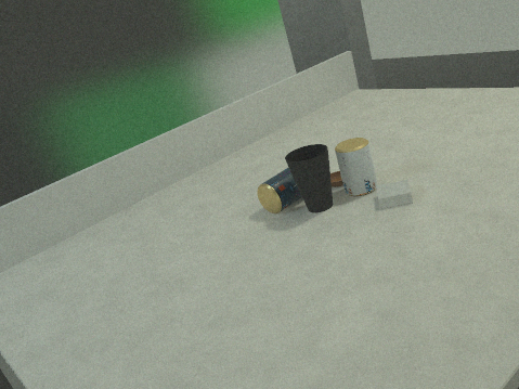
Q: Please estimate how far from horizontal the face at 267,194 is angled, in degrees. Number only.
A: 89
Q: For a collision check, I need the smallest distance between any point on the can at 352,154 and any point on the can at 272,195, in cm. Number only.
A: 7.2
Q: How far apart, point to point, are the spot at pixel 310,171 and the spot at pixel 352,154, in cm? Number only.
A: 10.1
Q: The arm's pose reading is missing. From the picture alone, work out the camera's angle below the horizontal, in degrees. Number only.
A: 21
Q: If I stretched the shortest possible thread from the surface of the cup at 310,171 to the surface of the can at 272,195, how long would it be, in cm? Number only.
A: 2.1
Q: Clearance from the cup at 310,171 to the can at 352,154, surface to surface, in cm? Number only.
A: 2.3
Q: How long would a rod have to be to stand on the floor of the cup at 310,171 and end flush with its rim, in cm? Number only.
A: 12.3
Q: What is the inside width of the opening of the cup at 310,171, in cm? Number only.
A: 8.8
